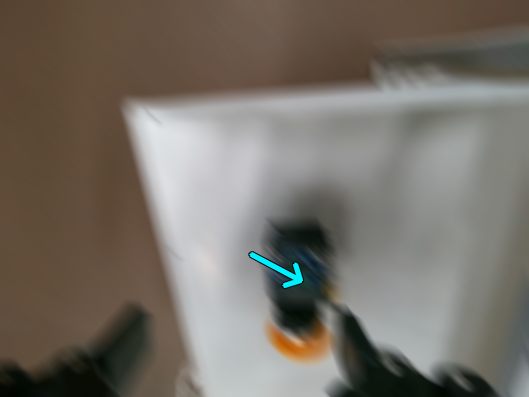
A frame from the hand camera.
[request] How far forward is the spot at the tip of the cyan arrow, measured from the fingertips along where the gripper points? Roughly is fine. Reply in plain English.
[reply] That'd be 25 mm.
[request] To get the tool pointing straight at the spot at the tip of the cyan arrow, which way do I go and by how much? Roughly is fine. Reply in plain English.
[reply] Move 31 mm to the right and 9 mm up to align with the spot at the tip of the cyan arrow.
